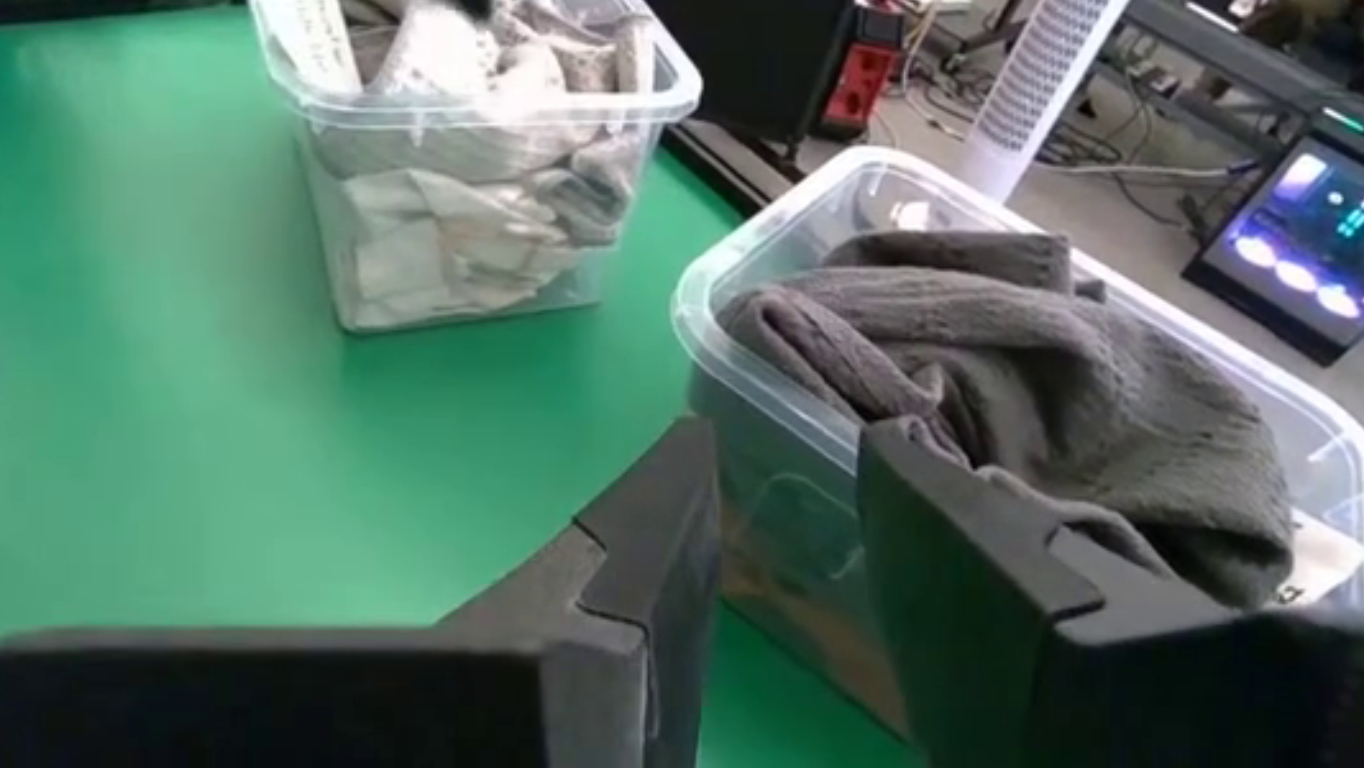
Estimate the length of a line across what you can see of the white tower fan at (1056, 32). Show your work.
Actual size ~ 17.2 cm
Endpoints: (1031, 17), (1094, 55)
Size in the image = sqrt((1094 - 1031)**2 + (55 - 17)**2) = 74 px
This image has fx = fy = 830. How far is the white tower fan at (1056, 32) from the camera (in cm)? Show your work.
Depth = focal length * actual size / size in the image = 830 * 17.2 / 74 = 192.9 cm
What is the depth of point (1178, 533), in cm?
28.5
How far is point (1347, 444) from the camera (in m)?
0.338
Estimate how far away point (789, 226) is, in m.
0.342
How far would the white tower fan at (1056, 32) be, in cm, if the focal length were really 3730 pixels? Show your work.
Depth = focal length * actual size / size in the image = 3730 * 17.2 / 74 = 867.0 cm
